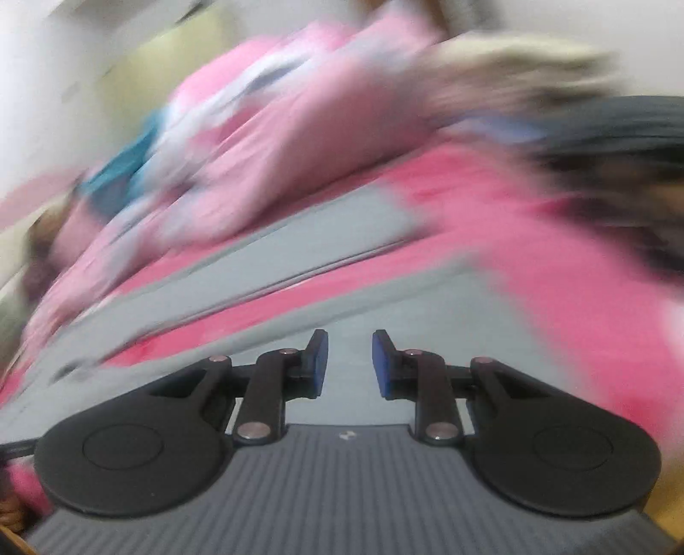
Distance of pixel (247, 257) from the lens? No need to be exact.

About 518mm

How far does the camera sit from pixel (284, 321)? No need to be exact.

About 332mm

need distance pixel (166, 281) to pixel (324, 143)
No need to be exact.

About 416mm

